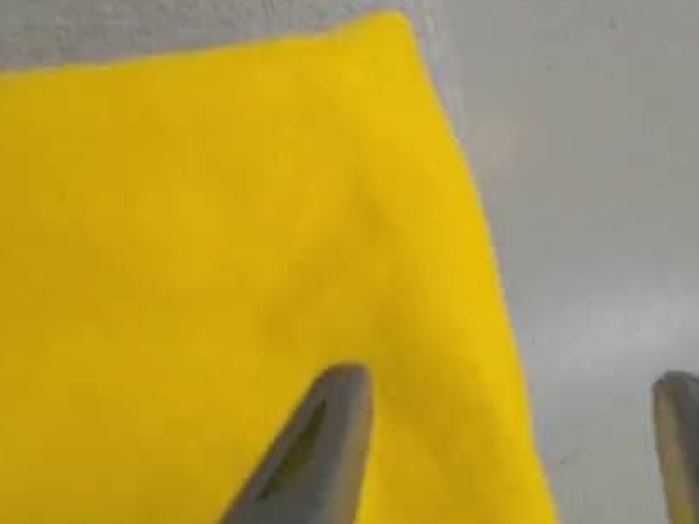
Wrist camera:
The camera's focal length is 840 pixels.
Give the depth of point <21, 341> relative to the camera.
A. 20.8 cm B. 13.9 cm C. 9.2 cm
B
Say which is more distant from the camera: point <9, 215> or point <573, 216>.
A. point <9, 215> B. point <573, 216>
B
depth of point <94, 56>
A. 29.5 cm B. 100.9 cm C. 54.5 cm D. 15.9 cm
D
